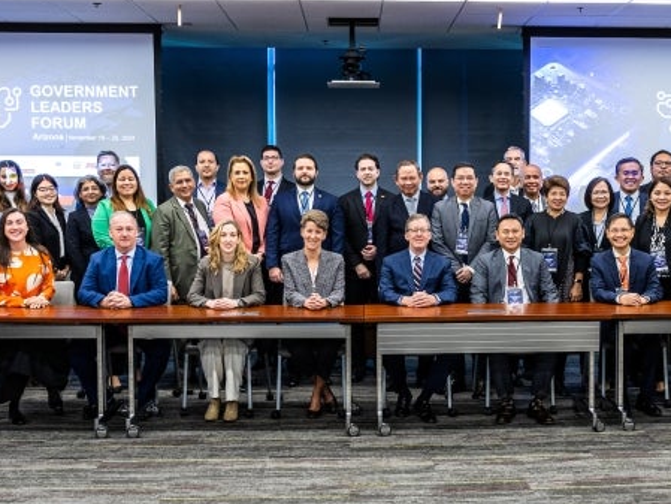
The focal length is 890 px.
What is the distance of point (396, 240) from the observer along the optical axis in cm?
597

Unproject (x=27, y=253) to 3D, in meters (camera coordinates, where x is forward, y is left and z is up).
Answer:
(5.25, 1.76, -0.01)

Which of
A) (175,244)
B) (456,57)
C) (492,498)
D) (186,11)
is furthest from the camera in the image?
(456,57)

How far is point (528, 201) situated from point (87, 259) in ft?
9.99

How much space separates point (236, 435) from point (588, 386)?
1.97 metres

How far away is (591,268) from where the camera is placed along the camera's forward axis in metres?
5.31

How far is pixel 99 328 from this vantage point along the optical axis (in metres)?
4.74

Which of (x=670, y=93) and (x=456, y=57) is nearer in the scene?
(x=670, y=93)

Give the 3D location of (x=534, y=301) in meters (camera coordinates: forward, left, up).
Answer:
(5.23, -1.18, -0.29)

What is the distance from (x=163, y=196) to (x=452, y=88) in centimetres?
340

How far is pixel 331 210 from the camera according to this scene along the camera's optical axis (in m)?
6.03

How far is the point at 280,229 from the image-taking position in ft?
19.6

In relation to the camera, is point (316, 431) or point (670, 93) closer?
point (316, 431)

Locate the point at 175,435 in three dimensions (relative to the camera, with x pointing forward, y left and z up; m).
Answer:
(4.81, 0.84, -0.97)

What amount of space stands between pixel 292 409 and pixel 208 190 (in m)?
1.89

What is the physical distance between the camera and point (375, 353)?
481 centimetres

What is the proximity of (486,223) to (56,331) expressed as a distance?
2.67 metres

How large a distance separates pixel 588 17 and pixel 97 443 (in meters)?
5.44

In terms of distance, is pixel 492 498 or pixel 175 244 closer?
pixel 492 498

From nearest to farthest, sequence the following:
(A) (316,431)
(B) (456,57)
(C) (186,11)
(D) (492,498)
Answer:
(D) (492,498)
(A) (316,431)
(C) (186,11)
(B) (456,57)

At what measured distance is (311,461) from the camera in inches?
169

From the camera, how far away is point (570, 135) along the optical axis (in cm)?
824

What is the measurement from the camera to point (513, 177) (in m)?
6.34
